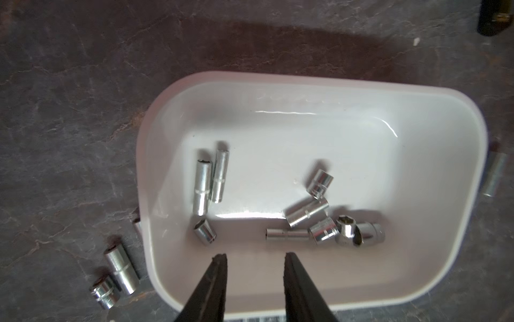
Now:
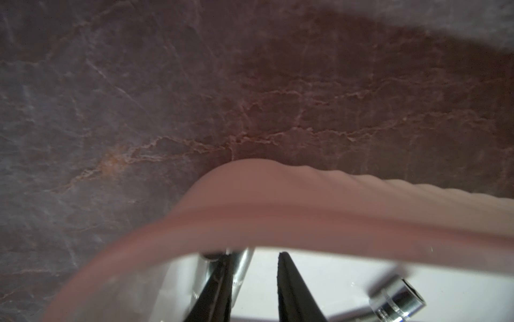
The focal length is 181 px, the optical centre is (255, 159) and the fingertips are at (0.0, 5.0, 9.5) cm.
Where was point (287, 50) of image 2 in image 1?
[228, 44]
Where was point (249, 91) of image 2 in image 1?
[212, 67]
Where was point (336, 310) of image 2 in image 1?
[288, 204]
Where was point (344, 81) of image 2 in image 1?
[260, 56]
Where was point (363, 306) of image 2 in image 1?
[306, 196]
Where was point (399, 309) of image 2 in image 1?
[322, 185]
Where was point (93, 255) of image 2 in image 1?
[127, 184]
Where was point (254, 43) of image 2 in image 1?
[211, 42]
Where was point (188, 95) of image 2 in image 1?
[179, 72]
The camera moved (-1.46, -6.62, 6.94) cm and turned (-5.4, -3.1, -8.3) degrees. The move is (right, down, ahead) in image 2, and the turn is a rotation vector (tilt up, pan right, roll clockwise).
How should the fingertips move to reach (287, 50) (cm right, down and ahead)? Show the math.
In image 1: (228, 44)
Lens distortion: small, but non-square pixels can throw off triangulation
Estimated depth ≈ 7.9 cm
Right of the camera ≈ 1.4 cm
Down from the camera ≈ -4.5 cm
From the fingertips = (right, down, depth) − fingertips = (1.4, -4.5, 7.9) − (0.0, 5.0, 9.5) = (1.4, -9.5, -1.6) cm
Between the fingers? no
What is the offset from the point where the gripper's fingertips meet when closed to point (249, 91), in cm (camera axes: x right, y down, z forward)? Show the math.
In image 1: (212, 67)
Lens distortion: small, but non-square pixels can throw off triangulation
Estimated depth ≈ 8.4 cm
Right of the camera ≈ -0.3 cm
Down from the camera ≈ -3.0 cm
From the fingertips = (right, down, depth) − fingertips = (-0.3, -3.0, 8.4) − (0.0, 5.0, 9.5) = (-0.3, -8.0, -1.1) cm
Between the fingers? no
